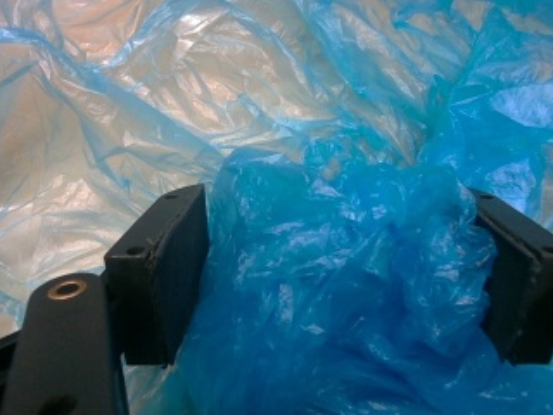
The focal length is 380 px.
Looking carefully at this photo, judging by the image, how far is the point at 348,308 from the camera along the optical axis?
8.3 centimetres

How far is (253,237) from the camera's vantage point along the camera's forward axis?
0.094 metres

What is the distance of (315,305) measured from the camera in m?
0.083

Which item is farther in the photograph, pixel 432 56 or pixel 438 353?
pixel 432 56

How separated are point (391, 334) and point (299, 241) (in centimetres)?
2.9

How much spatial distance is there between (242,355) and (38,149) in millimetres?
122

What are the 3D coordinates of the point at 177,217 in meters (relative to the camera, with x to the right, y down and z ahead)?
(-0.023, 0.002, 0.087)

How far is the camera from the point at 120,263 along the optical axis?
7.3 centimetres

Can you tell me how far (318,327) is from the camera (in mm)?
82

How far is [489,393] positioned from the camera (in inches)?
3.16

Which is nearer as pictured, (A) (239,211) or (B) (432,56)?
(A) (239,211)

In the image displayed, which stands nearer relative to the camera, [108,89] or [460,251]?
[460,251]

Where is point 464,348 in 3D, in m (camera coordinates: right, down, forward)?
(0.041, 0.031, 0.080)

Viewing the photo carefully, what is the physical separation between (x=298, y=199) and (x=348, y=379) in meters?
0.043

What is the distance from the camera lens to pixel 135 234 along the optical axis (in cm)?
8.1

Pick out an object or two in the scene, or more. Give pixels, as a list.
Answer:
- blue bag (344,130)

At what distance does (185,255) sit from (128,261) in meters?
0.018

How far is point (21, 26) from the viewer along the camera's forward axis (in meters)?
0.162
